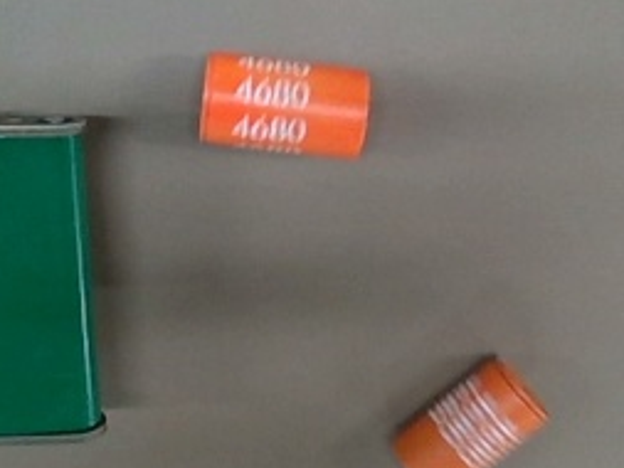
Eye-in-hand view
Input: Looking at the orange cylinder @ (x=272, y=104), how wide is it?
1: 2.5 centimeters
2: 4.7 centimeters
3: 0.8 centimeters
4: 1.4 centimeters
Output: 2: 4.7 centimeters
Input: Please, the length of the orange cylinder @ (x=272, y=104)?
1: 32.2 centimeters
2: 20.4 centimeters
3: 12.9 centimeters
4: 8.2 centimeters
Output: 4: 8.2 centimeters
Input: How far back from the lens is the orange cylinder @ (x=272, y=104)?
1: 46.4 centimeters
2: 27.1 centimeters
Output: 1: 46.4 centimeters
